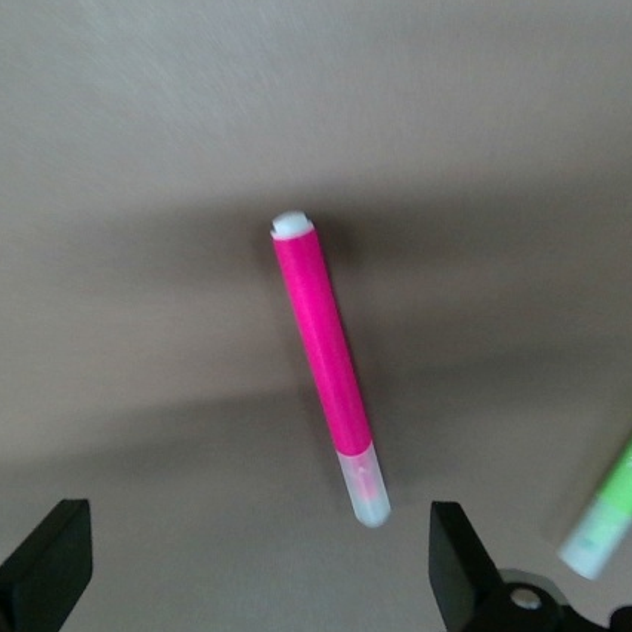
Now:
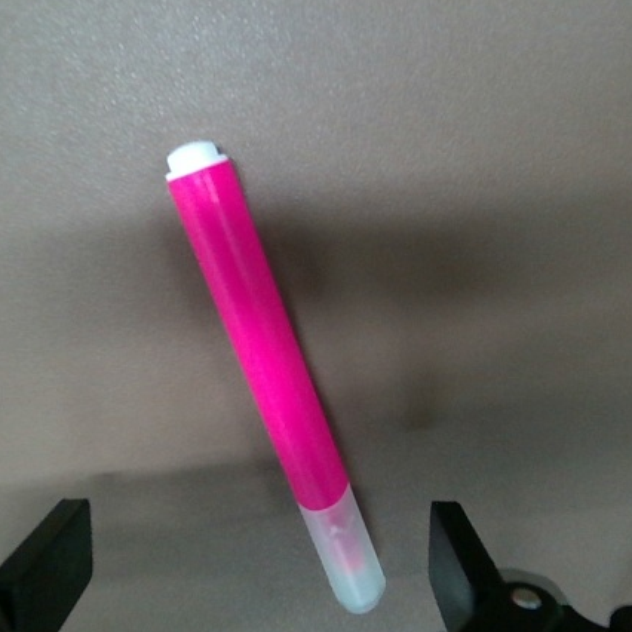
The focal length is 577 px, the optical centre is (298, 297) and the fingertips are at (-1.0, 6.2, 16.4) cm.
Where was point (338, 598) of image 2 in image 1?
[358, 517]
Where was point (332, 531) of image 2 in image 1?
[359, 471]
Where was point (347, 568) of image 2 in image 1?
[366, 497]
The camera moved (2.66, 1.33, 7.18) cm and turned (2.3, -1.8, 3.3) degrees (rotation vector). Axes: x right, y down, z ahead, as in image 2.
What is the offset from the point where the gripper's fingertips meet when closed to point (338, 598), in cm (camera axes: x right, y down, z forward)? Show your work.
Same point in image 1: (358, 517)
Lens distortion: small
Corrected for the turn = (358, 517) rotated by (-2.3, 1.8, -3.3) degrees = (391, 540)
Disparity in y = 540 − 598 = -58 px
Pixels from centre = 540 − 297 = 243 px
Depth = (focal length × move down − pixels from centre × move ahead) / disparity = (577 × 1.33 − 243 × 7.18) / (-58) = (767.41 − 1744.74) / (-58) = -977.33 / (-58) = 16.9 cm
Right of the camera = (x − centre x) × depth / focal length = (338 − 298) × 16.9 / 577 = 1.2 cm
Down from the camera = (y − centre y) × depth / focal length = (598 − 297) × 16.9 / 577 = 8.8 cm
Offset = (right, down, depth) − fingertips = (1.2, 8.8, 16.9) − (-1.0, 6.2, 16.4) = (2.2, 2.6, 0.5) cm
Between the fingers? no
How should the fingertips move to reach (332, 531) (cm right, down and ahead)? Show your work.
Same point in image 1: (359, 471)
Lens distortion: small
Corrected for the turn = (359, 471) rotated by (-2.3, 1.8, -3.3) degrees = (389, 493)
Disparity in x = 389 − 332 = 57 px
Pixels from centre = 389 − 298 = 91 px
Depth = (focal length × move right − pixels from centre × move ahead) / disparity = (577 × 2.66 − 91 × 7.18) / 57 = (1534.82 − 653.38) / 57 = 881.44 / 57 = 15.5 cm
Right of the camera = (x − centre x) × depth / focal length = (332 − 298) × 15.5 / 577 = 0.9 cm
Down from the camera = (y − centre y) × depth / focal length = (531 − 297) × 15.5 / 577 = 6.3 cm
Offset = (right, down, depth) − fingertips = (0.9, 6.3, 15.5) − (-1.0, 6.2, 16.4) = (1.9, 0.1, -0.9) cm
Between the fingers? yes
